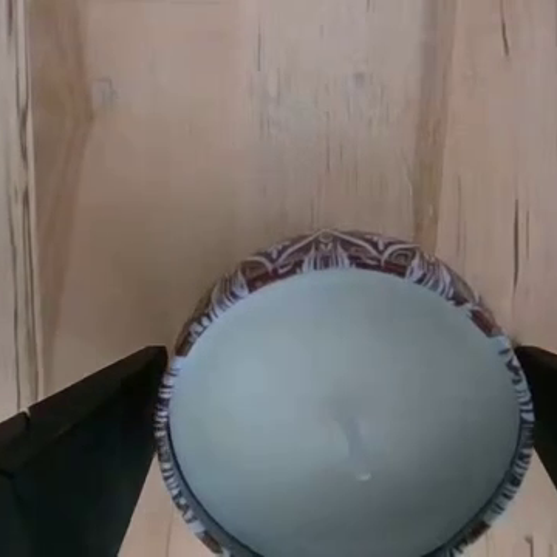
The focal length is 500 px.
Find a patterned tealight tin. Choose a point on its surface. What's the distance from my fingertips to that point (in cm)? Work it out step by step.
Where the fingertips would meet: at (352, 365), depth ≈ 10.9 cm
Patterned tealight tin: at (341, 412), depth ≈ 8.9 cm
Ahead = object depth - fingertip depth = 8.9 - 10.9 = -2.0 cm
Right of the fingertips ≈ -0.4 cm
Down from the fingertips ≈ 0.5 cm
Straight-line distance = sqrt(ahead^2 + right^2 + down^2) = sqrt((-2.0)^2 + (-0.4)^2 + 0.5^2) = 2.1 cm
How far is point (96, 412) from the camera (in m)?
0.075
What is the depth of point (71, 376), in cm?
11.9
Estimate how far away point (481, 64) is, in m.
0.103
